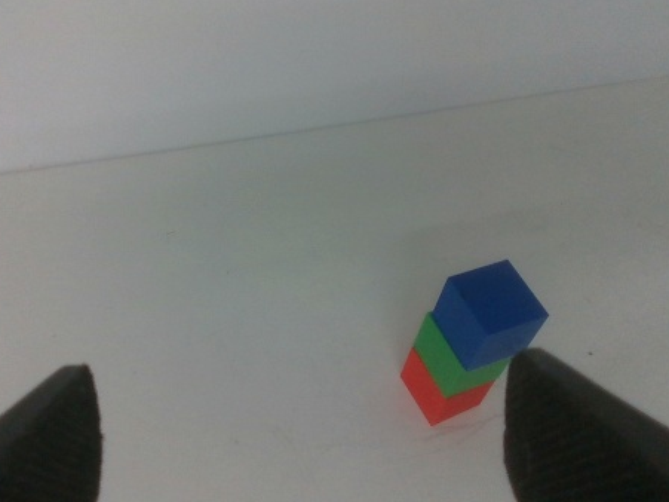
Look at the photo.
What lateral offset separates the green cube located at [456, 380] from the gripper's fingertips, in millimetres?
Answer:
119 mm to the right.
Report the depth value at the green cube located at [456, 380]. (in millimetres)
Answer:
484 mm.
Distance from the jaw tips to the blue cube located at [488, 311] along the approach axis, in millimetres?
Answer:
294 mm.
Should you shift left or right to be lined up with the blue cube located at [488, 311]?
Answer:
Right.
